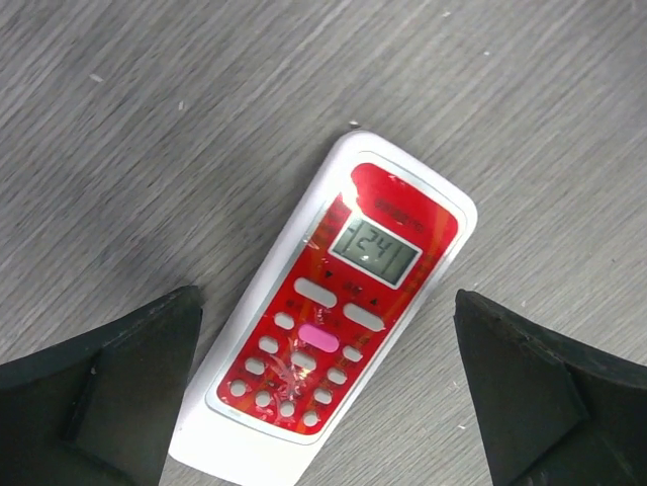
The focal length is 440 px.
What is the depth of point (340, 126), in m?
0.143
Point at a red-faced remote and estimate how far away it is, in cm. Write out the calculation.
Position in the image: (351, 294)
Opposite edges: (251, 281), (381, 362)
Span in the image = √((381 - 251)² + (362 - 281)²) = 153 px
Real span ≈ 5.4 cm
Distance from the camera = focal length × real span / span in the image = 440 × 5.4 / 153 = 15.5 cm
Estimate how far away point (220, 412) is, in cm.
14.9
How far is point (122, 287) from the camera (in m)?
0.148
